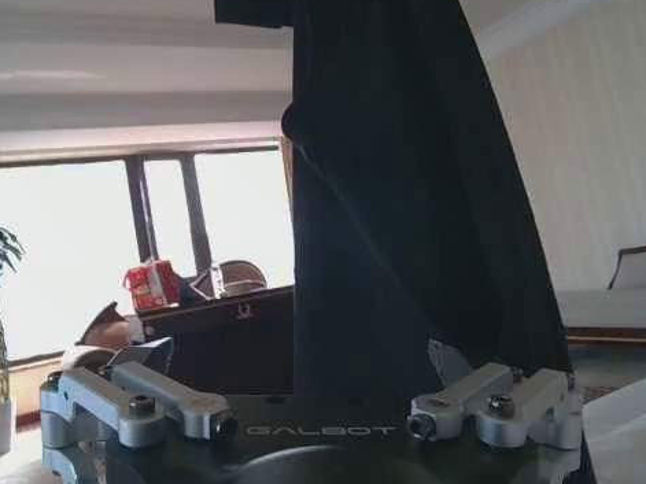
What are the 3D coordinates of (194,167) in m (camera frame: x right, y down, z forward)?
(-1.327, -0.761, 5.423)

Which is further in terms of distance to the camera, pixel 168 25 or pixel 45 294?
pixel 45 294

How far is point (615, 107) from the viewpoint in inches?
142.23

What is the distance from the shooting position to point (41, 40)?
2915mm

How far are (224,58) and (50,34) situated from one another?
1.165 meters

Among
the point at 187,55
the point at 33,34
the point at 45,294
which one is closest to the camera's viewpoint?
the point at 33,34

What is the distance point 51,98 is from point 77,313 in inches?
72.11

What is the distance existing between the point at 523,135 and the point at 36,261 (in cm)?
407.3

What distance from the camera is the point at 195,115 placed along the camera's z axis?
4.330 meters

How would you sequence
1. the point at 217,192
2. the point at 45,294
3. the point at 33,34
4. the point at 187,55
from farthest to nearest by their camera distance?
1. the point at 217,192
2. the point at 45,294
3. the point at 187,55
4. the point at 33,34

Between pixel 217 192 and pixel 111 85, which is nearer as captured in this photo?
pixel 111 85

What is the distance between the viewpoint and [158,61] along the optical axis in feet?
11.490

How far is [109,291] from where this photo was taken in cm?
465.5

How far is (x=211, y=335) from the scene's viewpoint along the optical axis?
9.349 ft

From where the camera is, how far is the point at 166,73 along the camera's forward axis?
3739 millimetres

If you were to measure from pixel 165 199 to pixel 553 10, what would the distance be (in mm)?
3665

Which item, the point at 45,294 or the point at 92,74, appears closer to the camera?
the point at 92,74

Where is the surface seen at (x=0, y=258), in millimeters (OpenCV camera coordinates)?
(-2219, 116, 3517)

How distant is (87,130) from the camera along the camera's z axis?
3.870 metres

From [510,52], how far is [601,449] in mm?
4093

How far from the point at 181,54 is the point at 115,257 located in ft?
6.984

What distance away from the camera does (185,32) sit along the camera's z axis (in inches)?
132.77

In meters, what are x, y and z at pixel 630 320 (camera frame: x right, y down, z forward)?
(1.595, 0.406, 2.949)
